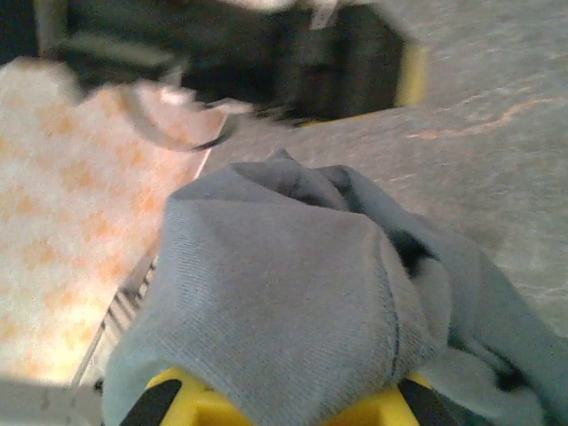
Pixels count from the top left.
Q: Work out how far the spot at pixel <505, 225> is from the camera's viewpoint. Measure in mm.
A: 307 millimetres
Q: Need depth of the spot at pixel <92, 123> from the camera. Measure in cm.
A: 56.9 centimetres
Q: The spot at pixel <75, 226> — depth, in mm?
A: 598 millimetres
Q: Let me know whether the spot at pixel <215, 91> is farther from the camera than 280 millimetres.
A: no
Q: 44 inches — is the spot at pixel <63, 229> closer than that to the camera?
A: yes
